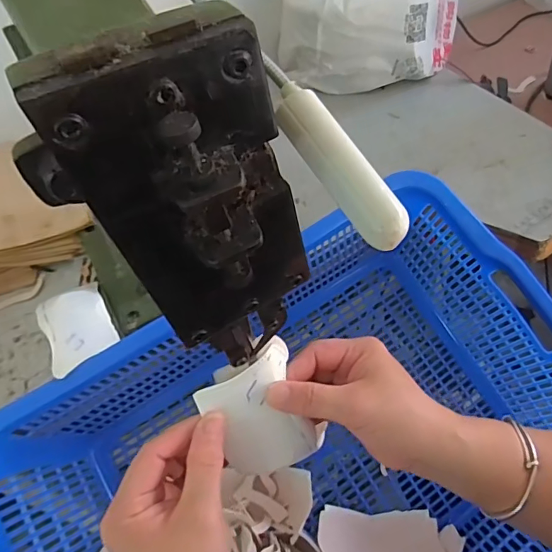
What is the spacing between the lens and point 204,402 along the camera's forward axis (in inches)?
12.34

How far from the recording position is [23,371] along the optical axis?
53.3cm

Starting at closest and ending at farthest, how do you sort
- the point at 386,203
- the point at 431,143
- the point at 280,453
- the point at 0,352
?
the point at 386,203 < the point at 280,453 < the point at 0,352 < the point at 431,143

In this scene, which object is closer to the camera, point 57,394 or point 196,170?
point 196,170

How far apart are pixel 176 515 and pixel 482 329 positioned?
40.4 cm

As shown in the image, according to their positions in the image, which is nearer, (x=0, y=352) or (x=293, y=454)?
(x=293, y=454)

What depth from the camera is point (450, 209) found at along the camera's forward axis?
485 millimetres

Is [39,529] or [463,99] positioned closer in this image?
[39,529]

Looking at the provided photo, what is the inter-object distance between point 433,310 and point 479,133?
263mm

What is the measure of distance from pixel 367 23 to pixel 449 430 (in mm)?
543

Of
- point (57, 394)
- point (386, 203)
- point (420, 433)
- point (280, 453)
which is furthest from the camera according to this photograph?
point (57, 394)

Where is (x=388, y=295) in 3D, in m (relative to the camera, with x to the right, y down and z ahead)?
(0.154, 0.025, 0.612)

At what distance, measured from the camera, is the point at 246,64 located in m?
0.163

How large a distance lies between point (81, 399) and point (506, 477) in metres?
0.390

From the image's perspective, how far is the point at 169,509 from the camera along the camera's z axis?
0.296 m

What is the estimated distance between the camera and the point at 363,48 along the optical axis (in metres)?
0.636

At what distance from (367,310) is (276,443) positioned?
1.048ft

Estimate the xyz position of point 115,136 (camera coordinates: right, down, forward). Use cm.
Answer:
(-5.0, -4.6, 16.2)

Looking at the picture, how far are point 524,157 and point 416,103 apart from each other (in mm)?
206

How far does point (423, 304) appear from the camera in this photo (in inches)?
23.85

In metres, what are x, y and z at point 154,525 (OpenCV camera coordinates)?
(-0.063, 0.138, 0.292)

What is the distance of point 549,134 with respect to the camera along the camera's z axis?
22.24 inches

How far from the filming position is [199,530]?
11.26 inches
